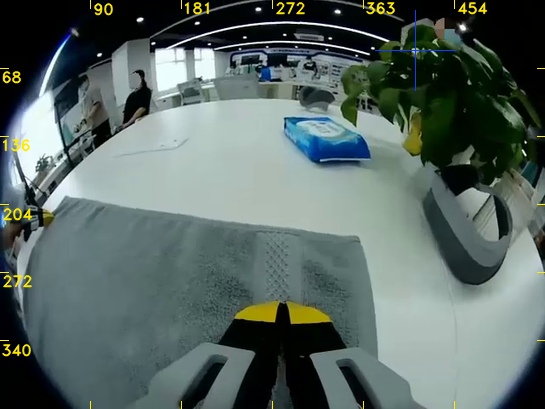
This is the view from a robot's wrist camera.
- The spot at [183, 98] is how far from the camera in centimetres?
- The spot at [183, 98] sits about 203.1 cm away.
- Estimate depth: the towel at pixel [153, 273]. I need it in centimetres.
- Close to 12.5 cm.
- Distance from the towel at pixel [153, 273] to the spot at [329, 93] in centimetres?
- roughly 67.1 cm
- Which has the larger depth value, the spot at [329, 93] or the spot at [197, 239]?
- The spot at [329, 93] sits farther back.
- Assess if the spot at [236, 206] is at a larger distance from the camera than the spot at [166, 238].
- yes
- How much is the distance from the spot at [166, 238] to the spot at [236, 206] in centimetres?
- The distance is about 8.2 cm.
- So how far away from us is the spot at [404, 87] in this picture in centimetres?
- Roughly 15.2 cm.
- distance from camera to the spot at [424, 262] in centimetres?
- Somewhere near 13.8 cm.
